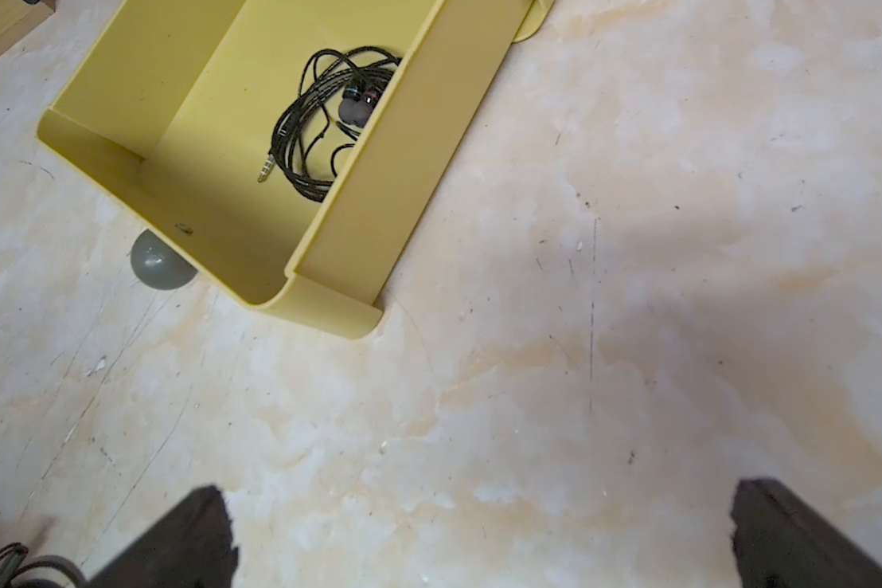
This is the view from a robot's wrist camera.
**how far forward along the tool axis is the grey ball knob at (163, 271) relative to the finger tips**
14.3 centimeters

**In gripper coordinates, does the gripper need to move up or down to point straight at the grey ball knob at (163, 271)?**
down

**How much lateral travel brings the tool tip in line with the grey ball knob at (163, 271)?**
14.5 centimeters left

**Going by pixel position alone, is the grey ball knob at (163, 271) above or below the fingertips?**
above

